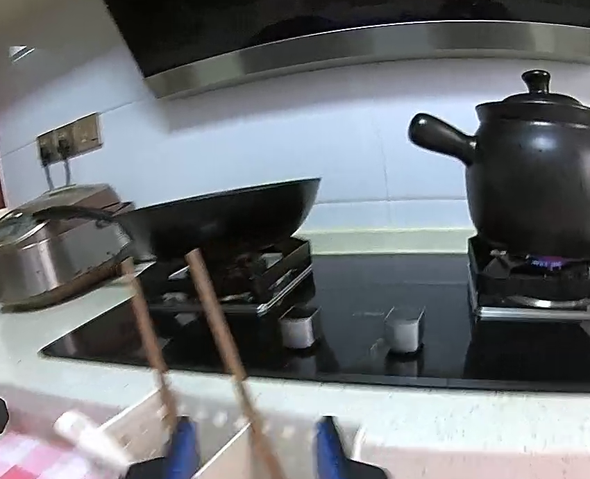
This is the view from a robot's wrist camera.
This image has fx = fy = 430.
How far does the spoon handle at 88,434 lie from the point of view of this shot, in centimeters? 21.0 centimeters
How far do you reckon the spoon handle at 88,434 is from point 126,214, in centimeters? 36.9 centimeters
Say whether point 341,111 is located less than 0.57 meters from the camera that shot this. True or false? false
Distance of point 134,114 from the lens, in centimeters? 96.6 centimeters
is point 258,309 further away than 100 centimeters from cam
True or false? false
